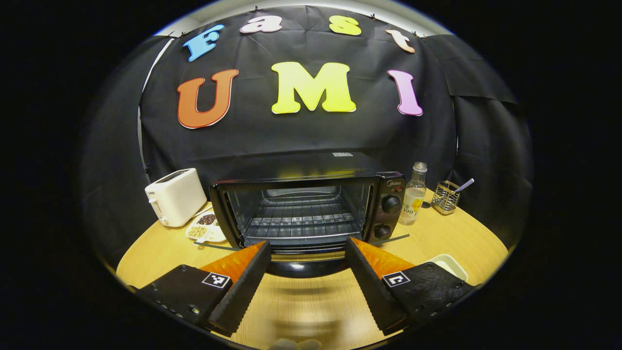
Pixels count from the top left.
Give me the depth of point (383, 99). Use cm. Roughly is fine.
58 cm
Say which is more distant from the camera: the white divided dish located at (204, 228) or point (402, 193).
the white divided dish located at (204, 228)
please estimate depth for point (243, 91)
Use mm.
532 mm
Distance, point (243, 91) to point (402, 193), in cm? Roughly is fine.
71 cm
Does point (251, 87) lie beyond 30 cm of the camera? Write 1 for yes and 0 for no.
1
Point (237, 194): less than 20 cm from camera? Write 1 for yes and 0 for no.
0
